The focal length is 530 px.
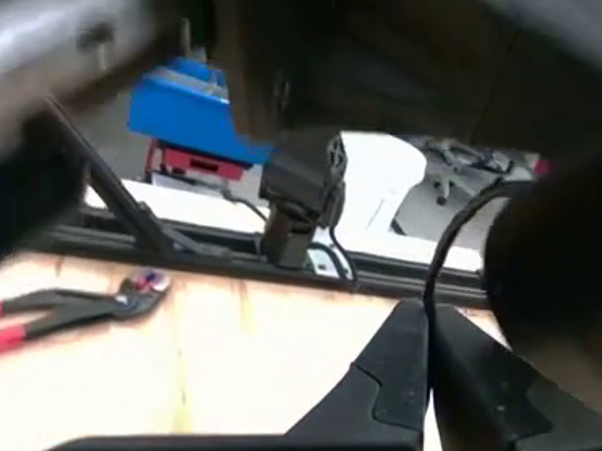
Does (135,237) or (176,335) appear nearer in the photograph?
(176,335)

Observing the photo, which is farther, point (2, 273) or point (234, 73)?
point (2, 273)

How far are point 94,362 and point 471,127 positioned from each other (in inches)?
15.96

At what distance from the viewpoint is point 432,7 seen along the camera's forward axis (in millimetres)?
75

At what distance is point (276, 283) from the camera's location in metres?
0.601

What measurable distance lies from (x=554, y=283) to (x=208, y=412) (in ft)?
1.258

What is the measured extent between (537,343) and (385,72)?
5.3 cm

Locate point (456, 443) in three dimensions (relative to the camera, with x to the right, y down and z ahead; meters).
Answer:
(0.024, 0.034, 0.077)

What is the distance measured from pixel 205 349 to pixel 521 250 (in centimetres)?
43.0

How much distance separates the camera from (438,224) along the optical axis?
320.2 centimetres

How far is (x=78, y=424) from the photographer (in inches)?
14.75

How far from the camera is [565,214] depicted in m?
0.067

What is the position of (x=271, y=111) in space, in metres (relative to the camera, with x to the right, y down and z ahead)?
(-0.005, -0.020, 0.093)

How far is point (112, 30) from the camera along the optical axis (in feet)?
0.261

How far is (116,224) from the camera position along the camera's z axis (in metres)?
0.569

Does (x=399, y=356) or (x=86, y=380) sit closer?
(x=399, y=356)

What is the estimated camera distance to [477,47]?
0.250 feet

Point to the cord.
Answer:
(438, 255)
